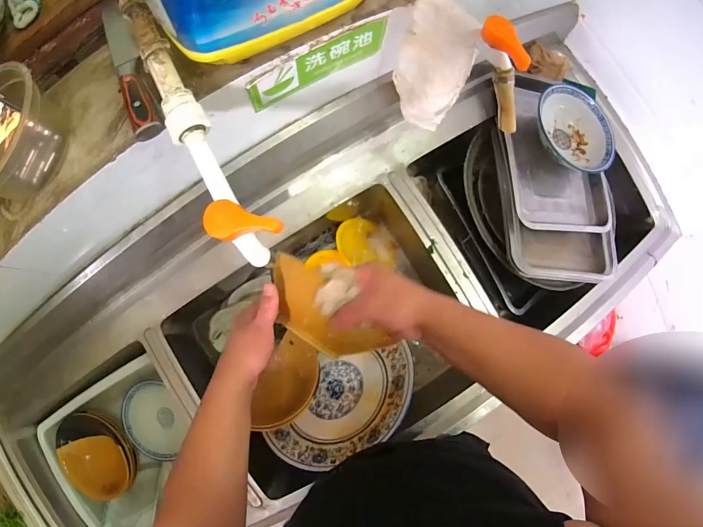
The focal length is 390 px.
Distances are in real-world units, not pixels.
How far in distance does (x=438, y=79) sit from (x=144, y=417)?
0.877 meters

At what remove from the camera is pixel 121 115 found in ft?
1.177

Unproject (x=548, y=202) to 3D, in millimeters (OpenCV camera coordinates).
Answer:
(399, -125, 700)

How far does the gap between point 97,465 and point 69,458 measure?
7.9cm

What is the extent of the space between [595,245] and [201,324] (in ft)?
2.887

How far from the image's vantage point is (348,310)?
0.433m

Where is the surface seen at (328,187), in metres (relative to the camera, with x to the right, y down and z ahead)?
(-0.040, -0.136, 0.679)

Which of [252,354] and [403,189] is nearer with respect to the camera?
[252,354]

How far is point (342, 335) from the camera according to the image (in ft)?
1.499

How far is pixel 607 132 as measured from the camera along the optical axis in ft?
2.145

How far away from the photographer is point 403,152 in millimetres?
725

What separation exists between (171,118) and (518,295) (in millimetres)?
713

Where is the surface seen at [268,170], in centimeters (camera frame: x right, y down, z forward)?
(-12.8, -14.6, 58.1)

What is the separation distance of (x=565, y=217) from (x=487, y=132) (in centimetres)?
23.6

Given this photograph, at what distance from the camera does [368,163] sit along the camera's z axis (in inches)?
27.47

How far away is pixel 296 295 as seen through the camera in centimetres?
46.9

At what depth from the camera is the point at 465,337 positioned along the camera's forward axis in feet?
1.259

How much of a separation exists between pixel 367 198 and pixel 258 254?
54.4 centimetres

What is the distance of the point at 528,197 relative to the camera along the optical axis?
69.4cm
